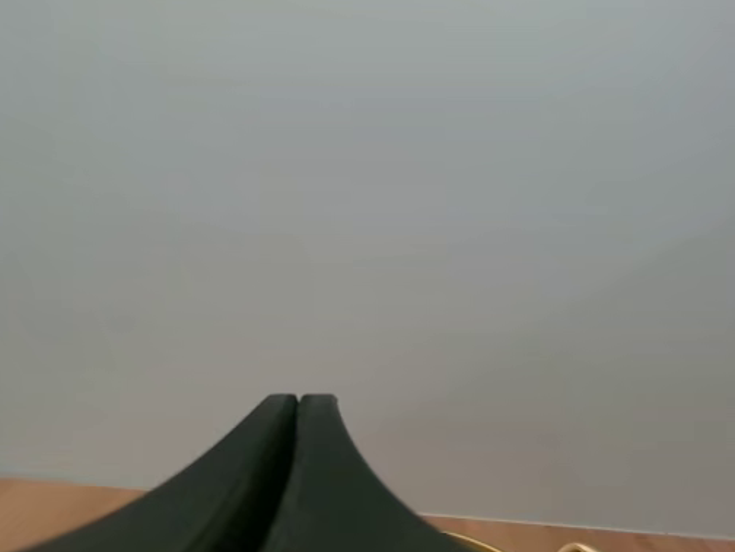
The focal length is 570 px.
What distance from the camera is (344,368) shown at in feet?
1.40

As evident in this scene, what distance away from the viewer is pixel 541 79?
36.3 cm

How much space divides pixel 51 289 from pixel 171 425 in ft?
0.45

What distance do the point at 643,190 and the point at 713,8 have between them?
0.383ft

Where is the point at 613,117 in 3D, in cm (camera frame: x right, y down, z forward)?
(16.0, -10.3, 36.7)

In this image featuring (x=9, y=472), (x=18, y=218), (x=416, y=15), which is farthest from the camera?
(x=9, y=472)

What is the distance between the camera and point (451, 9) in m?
0.35

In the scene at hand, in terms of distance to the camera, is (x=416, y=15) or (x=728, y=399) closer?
(x=416, y=15)

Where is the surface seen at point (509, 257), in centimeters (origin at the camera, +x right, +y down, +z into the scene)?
(9.9, -1.3, 39.5)

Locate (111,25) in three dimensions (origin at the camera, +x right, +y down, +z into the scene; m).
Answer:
(-0.167, -0.163, 0.366)

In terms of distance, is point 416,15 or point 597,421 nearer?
point 416,15

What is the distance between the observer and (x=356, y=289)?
1.337 ft

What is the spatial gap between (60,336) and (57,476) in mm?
129

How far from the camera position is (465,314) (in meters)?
0.41

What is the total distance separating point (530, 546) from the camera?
403mm

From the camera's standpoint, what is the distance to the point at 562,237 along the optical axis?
390 millimetres

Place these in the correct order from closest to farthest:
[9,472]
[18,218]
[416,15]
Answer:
[416,15], [18,218], [9,472]

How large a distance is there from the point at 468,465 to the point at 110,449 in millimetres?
290

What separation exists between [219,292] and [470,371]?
0.634 ft

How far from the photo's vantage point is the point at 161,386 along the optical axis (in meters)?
0.44

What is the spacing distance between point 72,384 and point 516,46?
41.1 centimetres

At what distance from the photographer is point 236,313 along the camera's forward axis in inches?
16.47

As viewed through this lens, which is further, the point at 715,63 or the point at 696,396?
the point at 696,396
